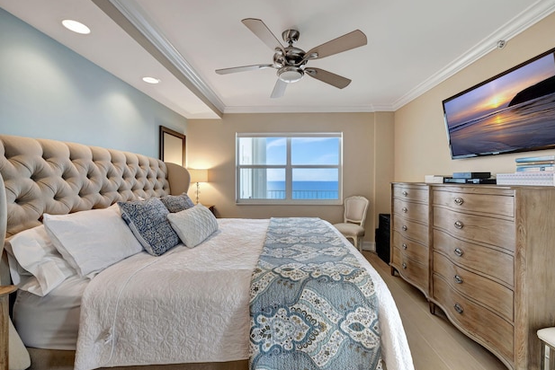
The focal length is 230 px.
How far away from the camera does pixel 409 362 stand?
41.6 inches

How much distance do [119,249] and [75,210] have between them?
0.60 m

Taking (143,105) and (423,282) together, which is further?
(143,105)

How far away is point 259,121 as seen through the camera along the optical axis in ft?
13.2

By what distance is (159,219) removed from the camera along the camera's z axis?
1743 millimetres

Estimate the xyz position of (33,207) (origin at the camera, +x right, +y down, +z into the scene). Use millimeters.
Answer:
(-1479, 141, 1410)

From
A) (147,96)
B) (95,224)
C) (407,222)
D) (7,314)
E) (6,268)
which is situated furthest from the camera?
(147,96)

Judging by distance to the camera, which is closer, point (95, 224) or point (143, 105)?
point (95, 224)

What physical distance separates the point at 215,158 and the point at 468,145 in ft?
11.5

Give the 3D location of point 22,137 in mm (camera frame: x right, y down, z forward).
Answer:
(-1553, -287, 1423)

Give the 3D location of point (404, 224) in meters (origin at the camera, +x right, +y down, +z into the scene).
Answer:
(1.42, 0.44, 2.53)

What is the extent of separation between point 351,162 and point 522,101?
2.33 m

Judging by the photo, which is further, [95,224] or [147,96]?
[147,96]

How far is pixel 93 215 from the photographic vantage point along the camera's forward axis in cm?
149

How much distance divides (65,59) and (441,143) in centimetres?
384

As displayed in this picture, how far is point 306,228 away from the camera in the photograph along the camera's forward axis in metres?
2.30

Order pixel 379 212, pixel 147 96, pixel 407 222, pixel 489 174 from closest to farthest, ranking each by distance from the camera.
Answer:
pixel 489 174, pixel 407 222, pixel 147 96, pixel 379 212

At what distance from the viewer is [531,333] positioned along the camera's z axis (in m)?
1.23

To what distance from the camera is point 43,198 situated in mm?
1472

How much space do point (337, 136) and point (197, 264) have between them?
3.39 meters

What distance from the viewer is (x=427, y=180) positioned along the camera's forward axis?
2.41 m

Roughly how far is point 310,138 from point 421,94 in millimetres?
1763

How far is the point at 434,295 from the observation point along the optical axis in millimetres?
2011
